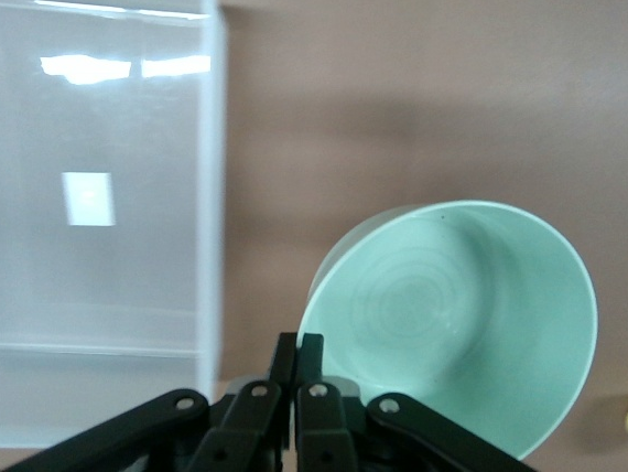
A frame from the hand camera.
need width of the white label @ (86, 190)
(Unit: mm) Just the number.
39
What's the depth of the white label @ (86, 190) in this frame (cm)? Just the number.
35.3
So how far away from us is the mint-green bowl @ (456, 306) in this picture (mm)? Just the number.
219
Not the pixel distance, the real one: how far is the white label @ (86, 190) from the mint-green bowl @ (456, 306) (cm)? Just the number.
30.6
